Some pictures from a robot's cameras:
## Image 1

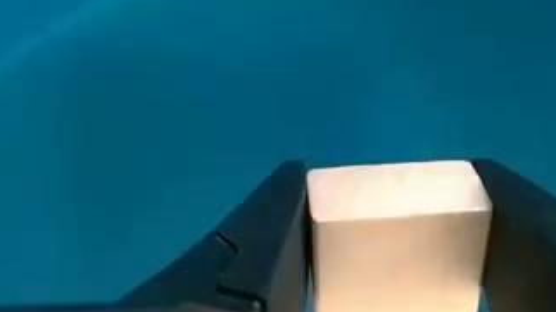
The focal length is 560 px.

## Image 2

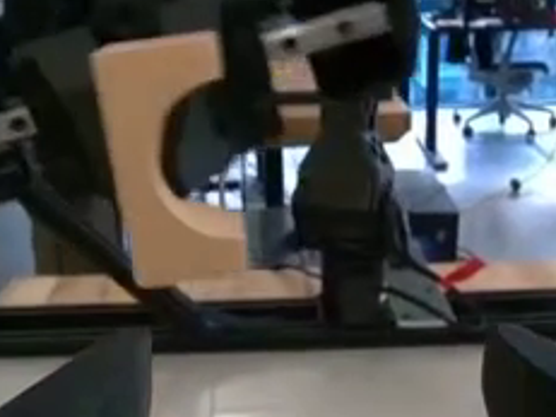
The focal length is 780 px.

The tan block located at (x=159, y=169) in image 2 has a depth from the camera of 0.209 metres.
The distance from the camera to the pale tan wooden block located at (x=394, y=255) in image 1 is 0.089 metres.
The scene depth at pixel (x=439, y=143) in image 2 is 4.347 metres.
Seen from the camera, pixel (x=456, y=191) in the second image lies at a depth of 3.564 metres.
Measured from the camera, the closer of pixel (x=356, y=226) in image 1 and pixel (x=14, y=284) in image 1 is pixel (x=356, y=226) in image 1.
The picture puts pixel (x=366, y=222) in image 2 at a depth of 0.629 metres.
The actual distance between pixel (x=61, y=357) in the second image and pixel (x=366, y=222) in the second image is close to 0.284 metres.
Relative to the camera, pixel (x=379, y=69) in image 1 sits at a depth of 0.147 metres.
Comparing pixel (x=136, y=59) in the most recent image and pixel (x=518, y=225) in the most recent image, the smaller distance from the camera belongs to pixel (x=136, y=59) in the most recent image.
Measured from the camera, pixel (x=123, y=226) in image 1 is 0.156 metres away.
